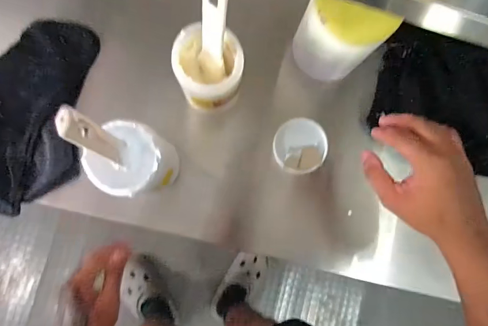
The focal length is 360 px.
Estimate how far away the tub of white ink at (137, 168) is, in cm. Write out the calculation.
Edges: (80, 159), (179, 159)
Actual span ≈ 12.7 cm
Apparent span = 179 - 80 = 99 px
Depth = focal length · actual span / apparent span = 360 · 12.7 / 99 = 46.2 cm
